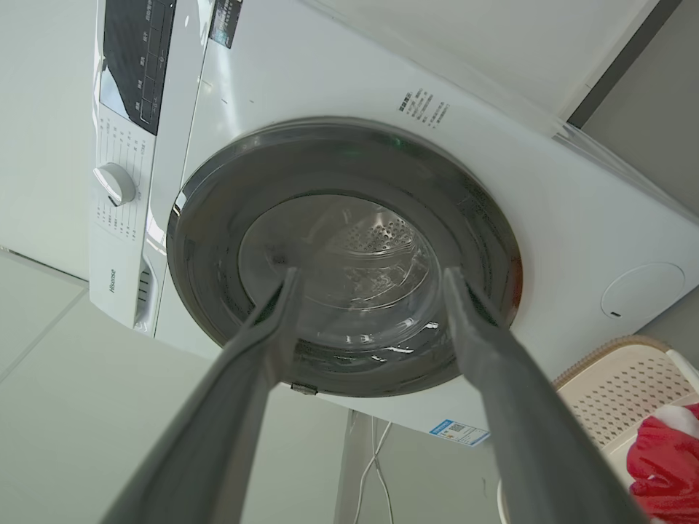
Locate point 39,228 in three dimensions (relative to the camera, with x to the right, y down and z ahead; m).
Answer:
(-1.197, -0.128, 1.411)

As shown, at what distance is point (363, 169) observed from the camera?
1.295 feet

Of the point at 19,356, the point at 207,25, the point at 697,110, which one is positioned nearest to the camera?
the point at 207,25

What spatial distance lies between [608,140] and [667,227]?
1.579ft

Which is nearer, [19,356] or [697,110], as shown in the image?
[697,110]

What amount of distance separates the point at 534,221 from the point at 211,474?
1.520 ft

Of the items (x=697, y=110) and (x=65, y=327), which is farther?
(x=65, y=327)

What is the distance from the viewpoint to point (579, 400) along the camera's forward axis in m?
0.505

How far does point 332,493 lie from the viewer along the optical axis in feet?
4.302

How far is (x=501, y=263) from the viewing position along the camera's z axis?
436mm

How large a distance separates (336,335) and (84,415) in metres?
1.120

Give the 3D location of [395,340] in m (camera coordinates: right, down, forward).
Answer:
(0.078, 0.137, 0.624)

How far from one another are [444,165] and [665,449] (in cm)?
41.0

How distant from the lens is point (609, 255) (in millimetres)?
456

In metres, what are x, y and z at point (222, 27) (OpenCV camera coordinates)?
(-0.128, -0.236, 0.360)

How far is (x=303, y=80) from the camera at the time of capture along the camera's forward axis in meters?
0.376

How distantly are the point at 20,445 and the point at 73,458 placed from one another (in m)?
0.160

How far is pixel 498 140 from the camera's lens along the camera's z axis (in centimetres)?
38.4

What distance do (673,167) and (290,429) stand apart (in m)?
1.399

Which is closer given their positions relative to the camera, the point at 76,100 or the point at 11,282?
the point at 76,100

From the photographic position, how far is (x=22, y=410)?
3.884ft

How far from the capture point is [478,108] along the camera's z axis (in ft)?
1.204

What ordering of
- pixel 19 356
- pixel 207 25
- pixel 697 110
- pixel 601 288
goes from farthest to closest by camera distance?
pixel 19 356
pixel 697 110
pixel 601 288
pixel 207 25
